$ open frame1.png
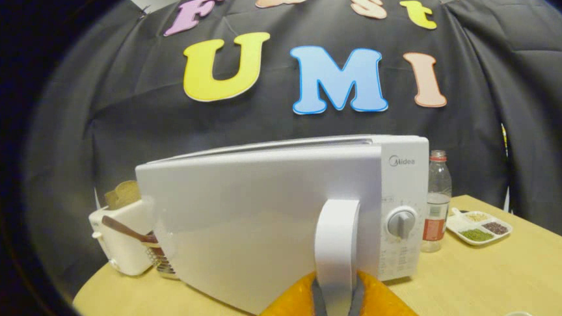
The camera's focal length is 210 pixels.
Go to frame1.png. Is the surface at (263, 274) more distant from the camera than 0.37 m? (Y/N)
N
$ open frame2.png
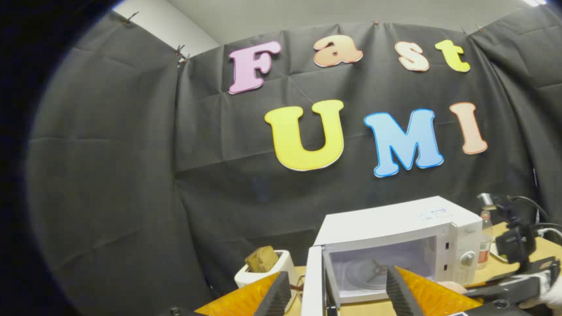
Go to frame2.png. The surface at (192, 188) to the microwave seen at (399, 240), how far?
0.859 m
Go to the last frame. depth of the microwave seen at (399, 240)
0.385 m
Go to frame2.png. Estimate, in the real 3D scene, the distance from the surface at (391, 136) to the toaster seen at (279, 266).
0.765 m
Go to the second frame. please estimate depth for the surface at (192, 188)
0.900 m
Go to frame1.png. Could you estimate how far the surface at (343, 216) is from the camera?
0.102 m
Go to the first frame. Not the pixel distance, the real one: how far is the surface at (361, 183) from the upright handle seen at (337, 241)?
0.039 m
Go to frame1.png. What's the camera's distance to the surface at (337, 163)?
0.110 m
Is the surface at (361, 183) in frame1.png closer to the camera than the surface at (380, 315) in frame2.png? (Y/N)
Y
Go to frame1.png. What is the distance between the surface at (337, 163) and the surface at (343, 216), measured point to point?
0.033 m
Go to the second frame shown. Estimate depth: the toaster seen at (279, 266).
0.547 m
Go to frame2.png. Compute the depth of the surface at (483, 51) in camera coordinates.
0.717 m
